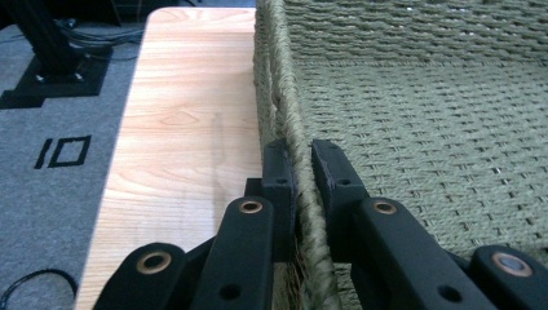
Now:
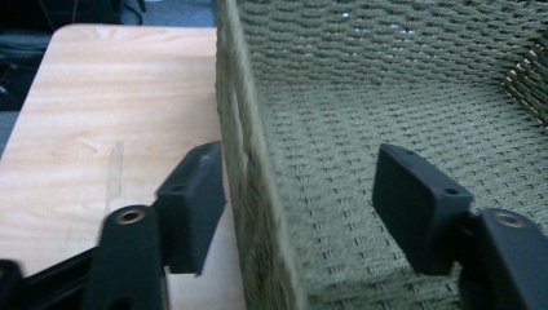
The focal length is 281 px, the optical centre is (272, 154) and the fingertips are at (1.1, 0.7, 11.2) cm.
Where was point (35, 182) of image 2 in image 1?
[150, 147]
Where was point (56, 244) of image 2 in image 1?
[175, 201]
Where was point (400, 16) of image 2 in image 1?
out of view
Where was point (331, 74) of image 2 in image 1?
[374, 49]
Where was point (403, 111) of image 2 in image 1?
[454, 90]
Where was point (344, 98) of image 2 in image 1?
[387, 75]
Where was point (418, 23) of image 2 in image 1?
out of view
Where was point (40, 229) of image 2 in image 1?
[160, 187]
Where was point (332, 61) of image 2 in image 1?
[376, 34]
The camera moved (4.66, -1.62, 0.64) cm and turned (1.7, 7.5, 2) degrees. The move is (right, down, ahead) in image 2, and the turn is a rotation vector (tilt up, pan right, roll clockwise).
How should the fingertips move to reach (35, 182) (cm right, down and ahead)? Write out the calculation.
Same point in image 1: (150, 147)
Lens distortion: small
Without the rotation = (150, 147) rotated by (-1.7, -7.5, -2) degrees = (103, 160)
Parallax in x = 103 - 35 = 68 px
Pixels from centre = 103 - 272 = -169 px
Depth = (focal length * move right - pixels from centre * move ahead) / parallax = (281 * 4.66 - (-169) * 0.64) / 68 = (1309.46 - (-108.16)) / 68 = 1417.62 / 68 = 20.8 cm
Right of the camera ~ -17.8 cm
Down from the camera ~ 2.1 cm
From the fingertips = (right, down, depth) - fingertips = (-17.8, 2.1, 20.8) - (1.1, 0.7, 11.2) = (-18.9, 1.4, 9.6) cm
Would closing now pinch that exact spot? no
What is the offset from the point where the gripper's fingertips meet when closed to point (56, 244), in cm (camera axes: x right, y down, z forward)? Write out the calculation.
Same point in image 1: (175, 201)
Lens distortion: small
Without the rotation = (175, 201) rotated by (-1.7, -7.5, -2) degrees = (133, 217)
Parallax in x = 133 - 56 = 77 px
Pixels from centre = 133 - 272 = -139 px
Depth = (focal length * move right - pixels from centre * move ahead) / parallax = (281 * 4.66 - (-139) * 0.64) / 77 = (1309.46 - (-88.96)) / 77 = 1398.42 / 77 = 18.2 cm
Right of the camera ~ -14.2 cm
Down from the camera ~ 5.9 cm
From the fingertips = (right, down, depth) - fingertips = (-14.2, 5.9, 18.2) - (1.1, 0.7, 11.2) = (-15.3, 5.2, 7.0) cm
Would closing now pinch that exact spot? no
